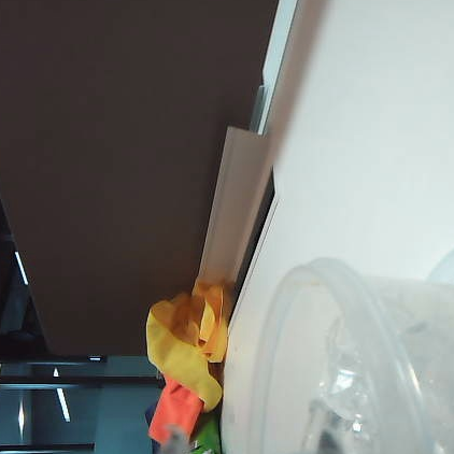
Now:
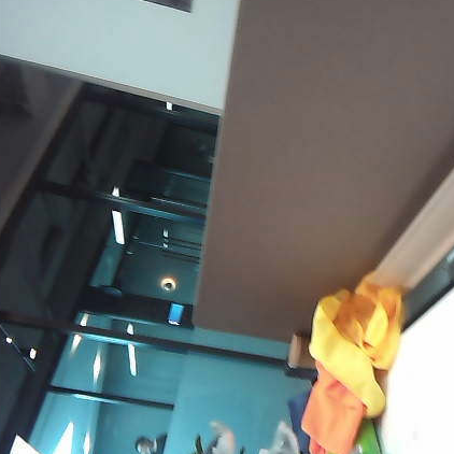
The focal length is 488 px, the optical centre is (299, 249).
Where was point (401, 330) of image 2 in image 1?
[227, 322]
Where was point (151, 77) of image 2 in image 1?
hidden
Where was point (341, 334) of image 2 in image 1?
[177, 336]
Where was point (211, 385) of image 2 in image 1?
[132, 415]
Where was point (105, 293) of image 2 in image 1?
[14, 338]
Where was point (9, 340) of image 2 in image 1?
out of view
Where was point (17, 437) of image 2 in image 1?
out of view
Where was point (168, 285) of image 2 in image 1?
hidden
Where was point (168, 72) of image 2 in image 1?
hidden
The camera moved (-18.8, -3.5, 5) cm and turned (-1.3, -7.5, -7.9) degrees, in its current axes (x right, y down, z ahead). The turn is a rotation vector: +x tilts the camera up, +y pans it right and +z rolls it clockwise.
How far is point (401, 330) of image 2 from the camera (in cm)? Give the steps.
Same point in image 1: (227, 322)
Lens distortion: small
Corrected for the turn = (227, 322) rotated by (1.3, 7.5, 7.9) degrees = (283, 304)
Disparity in x = 283 - 401 = -118 px
Pixels from centre = 283 - 299 = -16 px
Depth = (focal length * move right - pixels from centre * move ahead) / disparity = (488 * (-18.8) - (-16) * 5) / (-118) = (-9174.4 - (-80)) / (-118) = -9094.4 / (-118) = 77.1 cm
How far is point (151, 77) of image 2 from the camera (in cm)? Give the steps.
Same point in image 1: hidden, so can't triangulate
Depth by eye ~ 195.2 cm
